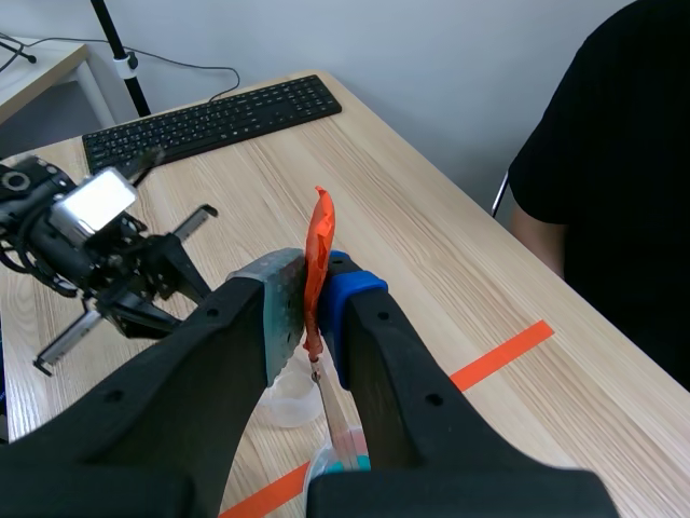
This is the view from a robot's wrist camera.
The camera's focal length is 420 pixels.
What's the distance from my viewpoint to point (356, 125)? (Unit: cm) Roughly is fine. 73 centimetres
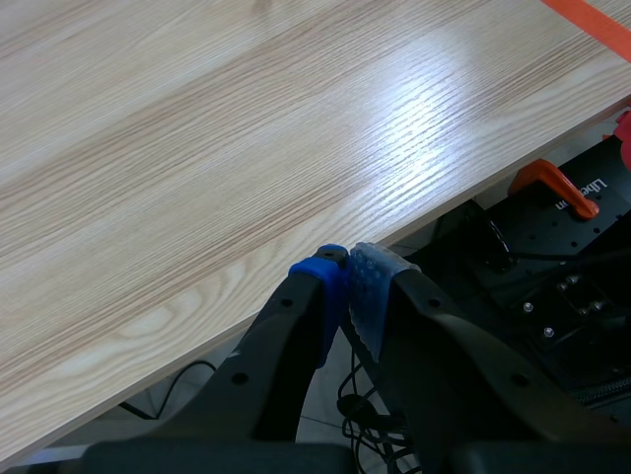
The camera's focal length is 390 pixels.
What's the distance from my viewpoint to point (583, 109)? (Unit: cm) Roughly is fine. 24 centimetres
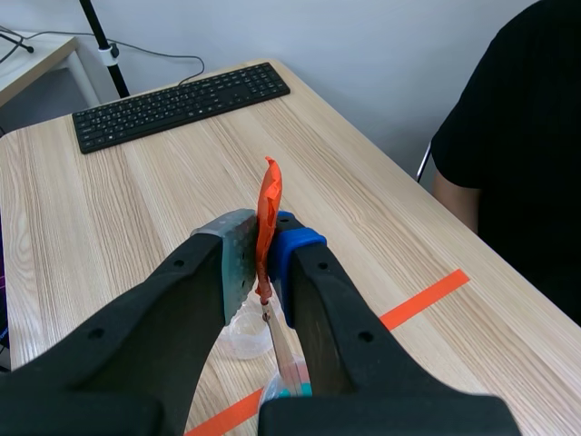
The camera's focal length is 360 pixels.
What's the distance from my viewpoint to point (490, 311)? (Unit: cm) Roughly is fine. 44 centimetres
